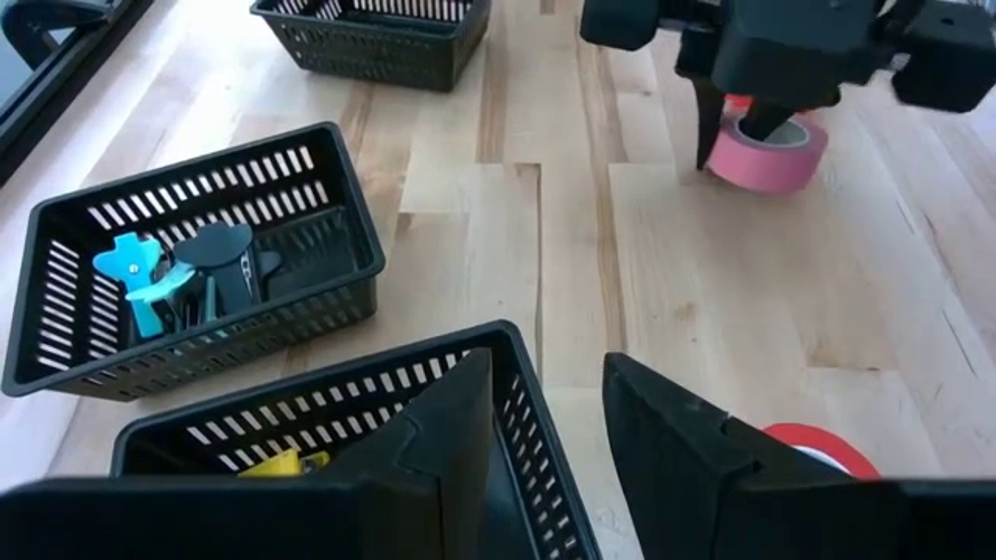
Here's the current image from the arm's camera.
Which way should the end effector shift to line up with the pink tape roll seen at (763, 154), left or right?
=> Right
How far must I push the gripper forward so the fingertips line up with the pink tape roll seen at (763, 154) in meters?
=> 0.188 m
